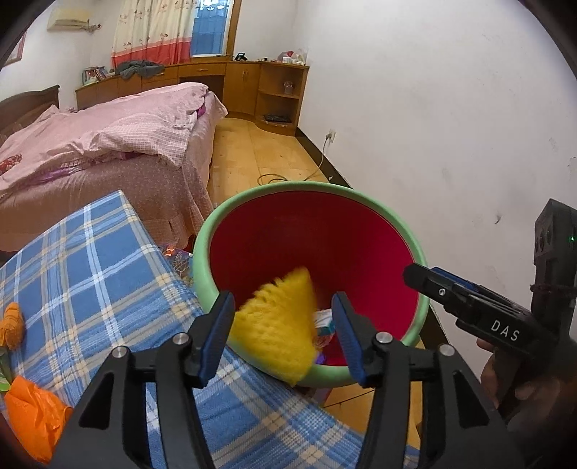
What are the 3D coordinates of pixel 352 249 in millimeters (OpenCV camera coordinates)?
(100, 17, 318)

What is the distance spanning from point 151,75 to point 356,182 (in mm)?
2775

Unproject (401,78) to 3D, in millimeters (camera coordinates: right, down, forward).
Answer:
(532, -733, 712)

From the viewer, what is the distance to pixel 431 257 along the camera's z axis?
0.724 m

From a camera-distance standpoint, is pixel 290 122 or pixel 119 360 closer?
pixel 119 360

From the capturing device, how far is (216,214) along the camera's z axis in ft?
0.689

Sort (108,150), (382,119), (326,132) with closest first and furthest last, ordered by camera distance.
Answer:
(108,150) < (382,119) < (326,132)

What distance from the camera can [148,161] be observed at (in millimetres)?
552

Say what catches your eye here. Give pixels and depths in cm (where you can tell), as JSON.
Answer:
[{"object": "checked bench", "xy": [97, 274], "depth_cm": 16.5}, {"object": "blurred yellow sponge", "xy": [278, 325]}, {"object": "red bin", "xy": [310, 245], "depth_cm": 33.6}]

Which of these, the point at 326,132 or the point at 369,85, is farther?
the point at 326,132

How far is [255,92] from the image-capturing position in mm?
2234

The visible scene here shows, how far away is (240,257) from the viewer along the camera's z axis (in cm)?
26.9

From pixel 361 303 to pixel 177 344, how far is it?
0.301m

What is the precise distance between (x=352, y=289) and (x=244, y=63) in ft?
9.128

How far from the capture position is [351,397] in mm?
563

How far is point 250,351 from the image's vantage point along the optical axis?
128mm

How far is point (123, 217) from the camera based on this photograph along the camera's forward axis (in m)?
0.231

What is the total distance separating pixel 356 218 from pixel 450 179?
60.7 centimetres
